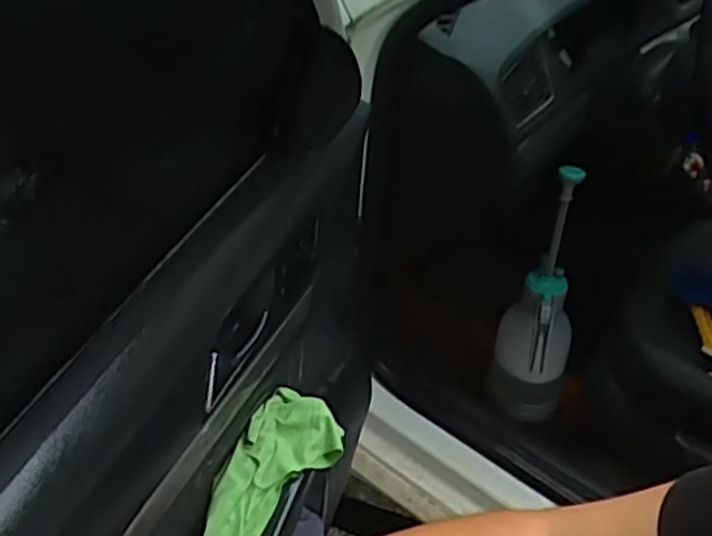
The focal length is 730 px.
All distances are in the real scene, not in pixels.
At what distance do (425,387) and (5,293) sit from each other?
0.700 m

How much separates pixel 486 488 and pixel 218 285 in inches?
27.69

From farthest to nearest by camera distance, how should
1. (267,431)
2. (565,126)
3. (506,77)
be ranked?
(565,126) → (506,77) → (267,431)

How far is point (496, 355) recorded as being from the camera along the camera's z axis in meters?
1.264

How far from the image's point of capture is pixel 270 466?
0.672 meters

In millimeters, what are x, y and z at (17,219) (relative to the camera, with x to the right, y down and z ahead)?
(-326, -47, 706)

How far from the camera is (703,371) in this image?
1.007 metres

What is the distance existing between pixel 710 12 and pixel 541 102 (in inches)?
10.16

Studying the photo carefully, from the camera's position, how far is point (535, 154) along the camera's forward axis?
1167 mm

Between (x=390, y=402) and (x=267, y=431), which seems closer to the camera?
(x=267, y=431)

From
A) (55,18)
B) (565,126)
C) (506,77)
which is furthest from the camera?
(565,126)

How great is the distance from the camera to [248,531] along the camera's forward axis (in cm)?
63.9

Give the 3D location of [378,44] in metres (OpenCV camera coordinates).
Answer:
(0.028, -0.274, 0.901)

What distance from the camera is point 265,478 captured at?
2.186 feet

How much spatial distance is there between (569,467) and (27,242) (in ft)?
2.764

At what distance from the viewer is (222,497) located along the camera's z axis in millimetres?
643

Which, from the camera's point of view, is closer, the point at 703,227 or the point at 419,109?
the point at 419,109

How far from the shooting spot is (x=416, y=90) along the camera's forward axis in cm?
104.2

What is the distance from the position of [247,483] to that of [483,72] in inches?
24.78

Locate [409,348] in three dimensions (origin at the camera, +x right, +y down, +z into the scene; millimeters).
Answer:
(91, 135, 1242)

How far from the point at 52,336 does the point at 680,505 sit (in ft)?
2.161

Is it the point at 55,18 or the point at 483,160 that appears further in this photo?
the point at 483,160

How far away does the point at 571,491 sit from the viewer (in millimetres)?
1096
